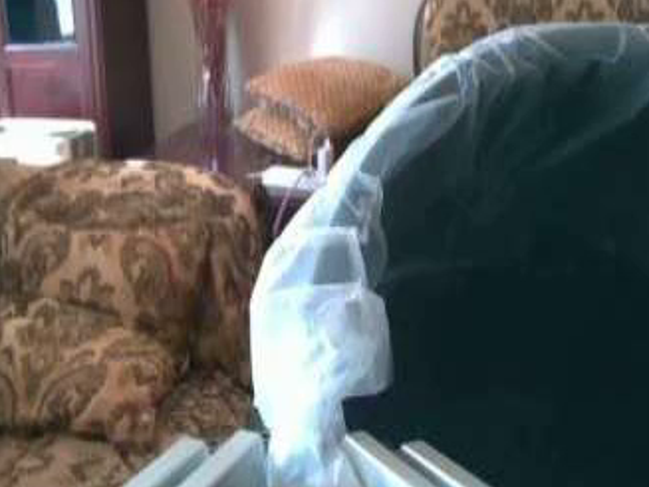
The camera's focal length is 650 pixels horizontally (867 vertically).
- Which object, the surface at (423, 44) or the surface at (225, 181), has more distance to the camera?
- The surface at (423, 44) is further away.
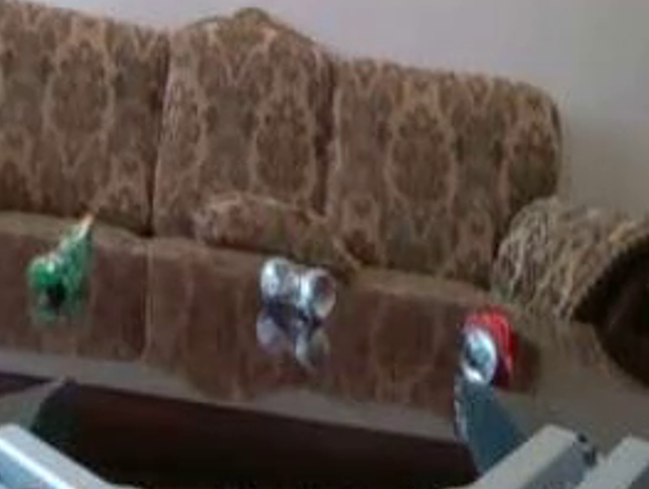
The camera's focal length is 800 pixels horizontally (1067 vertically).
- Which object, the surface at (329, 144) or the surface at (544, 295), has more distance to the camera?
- The surface at (329, 144) is further away.
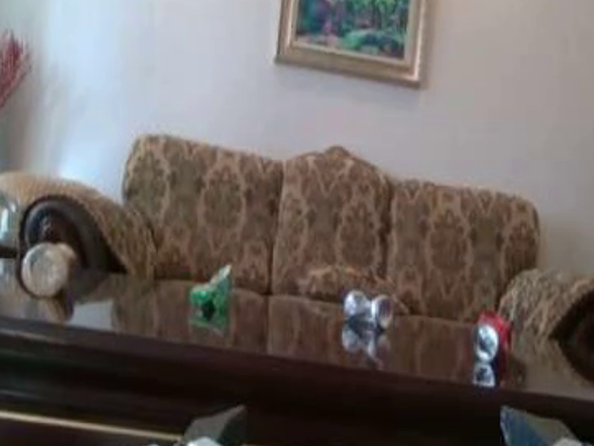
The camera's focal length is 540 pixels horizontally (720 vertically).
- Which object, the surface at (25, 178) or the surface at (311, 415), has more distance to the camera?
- The surface at (25, 178) is further away.
